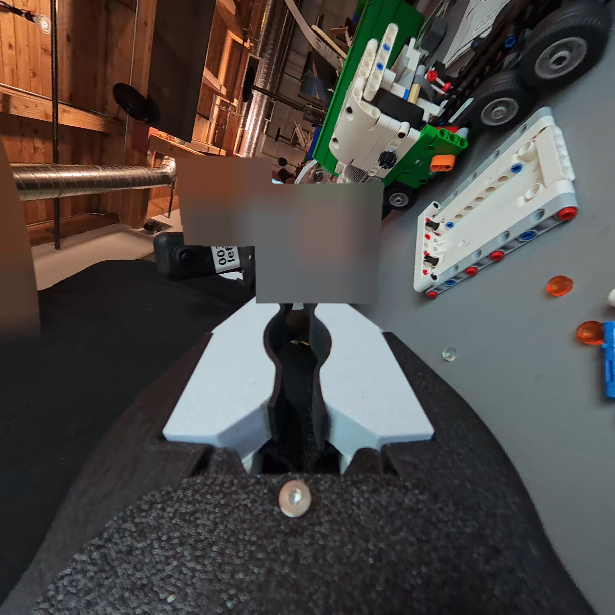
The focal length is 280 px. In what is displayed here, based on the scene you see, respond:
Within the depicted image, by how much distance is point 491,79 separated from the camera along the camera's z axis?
158mm

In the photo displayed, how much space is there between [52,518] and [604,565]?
26.6 cm

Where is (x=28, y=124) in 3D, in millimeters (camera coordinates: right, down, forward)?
(-2654, -1733, 2546)

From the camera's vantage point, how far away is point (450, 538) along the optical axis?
4.5cm

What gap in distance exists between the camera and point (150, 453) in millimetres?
59

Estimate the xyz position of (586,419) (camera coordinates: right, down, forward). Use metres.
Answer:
(0.090, 0.037, 0.092)

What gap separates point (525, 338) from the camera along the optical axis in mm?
120

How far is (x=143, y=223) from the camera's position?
4108 mm

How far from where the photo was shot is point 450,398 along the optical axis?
0.073 m

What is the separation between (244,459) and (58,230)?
149.96 inches

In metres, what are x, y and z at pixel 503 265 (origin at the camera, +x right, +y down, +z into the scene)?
(0.101, -0.021, 0.145)

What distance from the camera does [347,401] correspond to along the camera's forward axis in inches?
2.82

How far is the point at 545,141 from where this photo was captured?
136 millimetres

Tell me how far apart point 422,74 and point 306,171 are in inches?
20.79

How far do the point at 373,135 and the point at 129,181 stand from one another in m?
3.706

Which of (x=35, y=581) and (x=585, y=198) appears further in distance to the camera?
(x=585, y=198)

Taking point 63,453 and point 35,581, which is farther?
point 63,453

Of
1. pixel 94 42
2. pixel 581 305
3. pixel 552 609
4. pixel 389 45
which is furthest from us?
pixel 94 42

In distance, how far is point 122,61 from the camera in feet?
10.368

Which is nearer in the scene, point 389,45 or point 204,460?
point 204,460

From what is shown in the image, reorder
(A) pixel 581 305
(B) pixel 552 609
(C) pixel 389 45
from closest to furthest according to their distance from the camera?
(B) pixel 552 609
(A) pixel 581 305
(C) pixel 389 45

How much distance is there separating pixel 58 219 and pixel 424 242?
3732 millimetres

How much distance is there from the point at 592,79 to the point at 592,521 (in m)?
0.183
